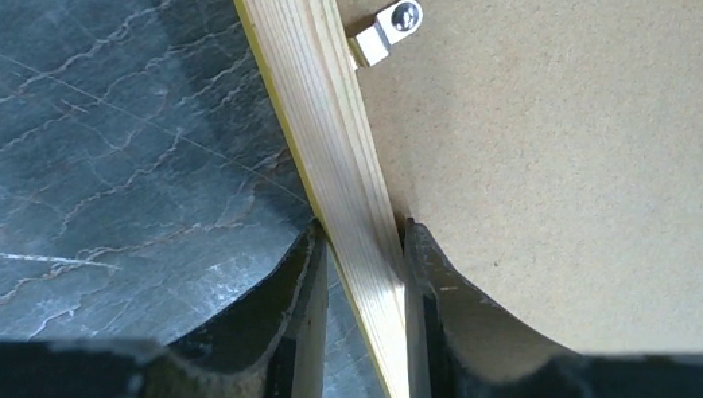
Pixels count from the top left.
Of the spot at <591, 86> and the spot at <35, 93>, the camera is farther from the spot at <591, 86>.
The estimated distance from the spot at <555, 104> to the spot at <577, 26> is 2 cm.
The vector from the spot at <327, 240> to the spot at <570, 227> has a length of 9 cm.
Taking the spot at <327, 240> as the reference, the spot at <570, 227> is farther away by 4 cm.
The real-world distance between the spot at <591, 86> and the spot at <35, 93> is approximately 13 cm.
